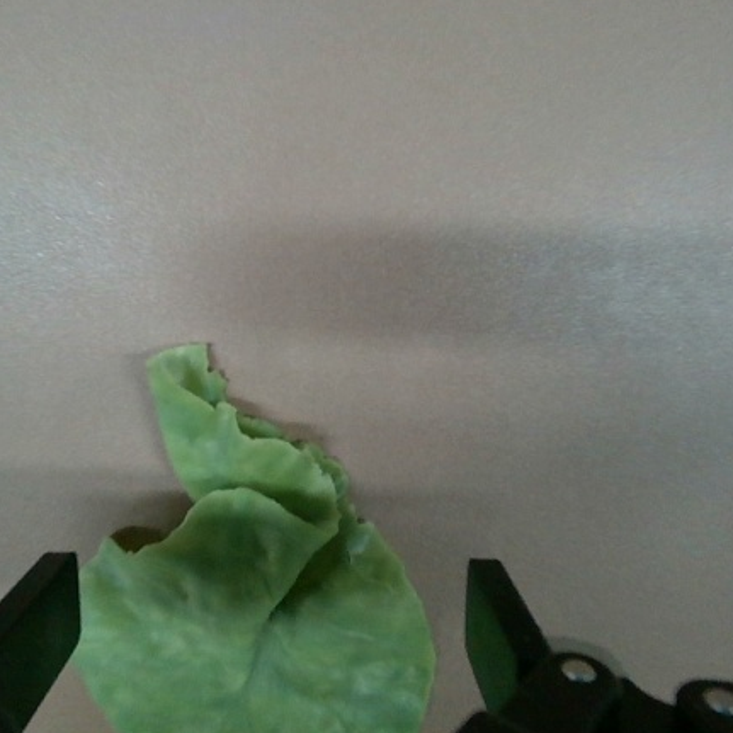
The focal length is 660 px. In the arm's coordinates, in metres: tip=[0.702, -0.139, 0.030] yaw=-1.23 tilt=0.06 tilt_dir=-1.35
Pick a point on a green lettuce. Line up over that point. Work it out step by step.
Green lettuce: pixel (269, 623)
Going straight down, the gripper lands at: (273, 569)
Gap right in the image ≈ -0.002 m
Gap up in the image ≈ -0.021 m
Image right, in the arm's axes = (cos(yaw), sin(yaw)) = (cos(-1.23), sin(-1.23)) = (0.334, -0.942)
Image up, in the arm's axes = (-sin(yaw), cos(yaw)) = (0.942, 0.334)
Move = gap right × image right + gap up × image up = -0.002 × (0.334, -0.942) + (-0.021) × (0.942, 0.334) = (-0.020, -0.005) m
New position = tip + move = (0.702, -0.139) + (-0.020, -0.005) = (0.682, -0.144) m
Distance to move = √((-0.020)² + (-0.005)²) = 0.021 m
Lined up to begin with (within 0.02 m)? 0.021 ≥ 0.02, so no
